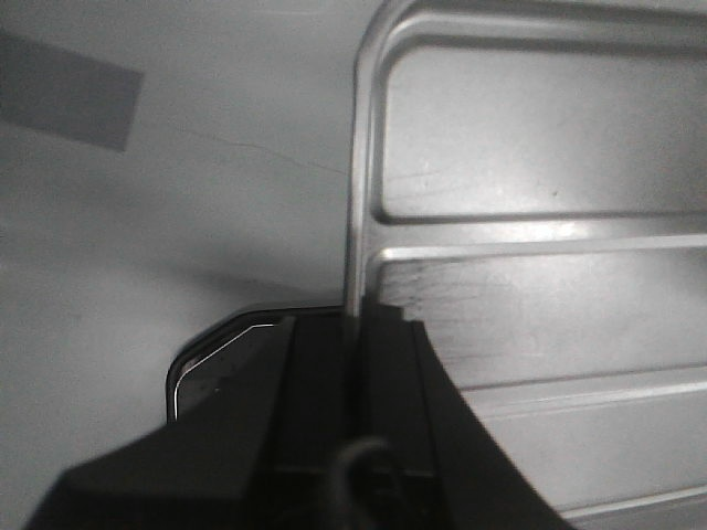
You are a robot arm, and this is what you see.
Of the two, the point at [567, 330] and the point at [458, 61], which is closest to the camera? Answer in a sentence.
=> For the point at [567, 330] versus the point at [458, 61], closer to the camera is the point at [458, 61].
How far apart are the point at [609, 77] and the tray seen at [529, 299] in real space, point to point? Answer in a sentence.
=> From the point at [609, 77] to the tray seen at [529, 299] it is 0.067 meters.
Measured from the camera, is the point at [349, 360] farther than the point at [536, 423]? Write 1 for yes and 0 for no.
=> 0
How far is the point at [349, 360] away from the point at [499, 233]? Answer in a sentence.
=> The point at [349, 360] and the point at [499, 233] sit about 0.071 meters from each other.
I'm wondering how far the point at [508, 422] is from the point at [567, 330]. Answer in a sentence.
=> Taking depth into account, the point at [567, 330] and the point at [508, 422] are 0.034 meters apart.
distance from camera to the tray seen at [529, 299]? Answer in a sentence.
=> The distance between the lens and the tray seen at [529, 299] is 0.167 meters.
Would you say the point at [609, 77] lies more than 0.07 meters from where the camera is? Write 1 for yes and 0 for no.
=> 1
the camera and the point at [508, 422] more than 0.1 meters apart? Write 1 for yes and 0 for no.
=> 1
